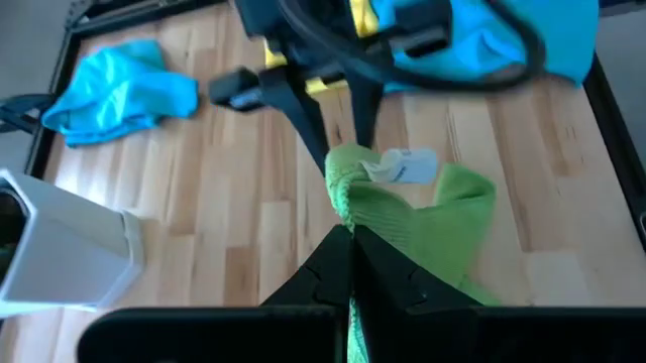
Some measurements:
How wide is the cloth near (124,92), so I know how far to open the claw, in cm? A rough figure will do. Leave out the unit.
13
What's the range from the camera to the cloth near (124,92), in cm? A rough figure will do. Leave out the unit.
46
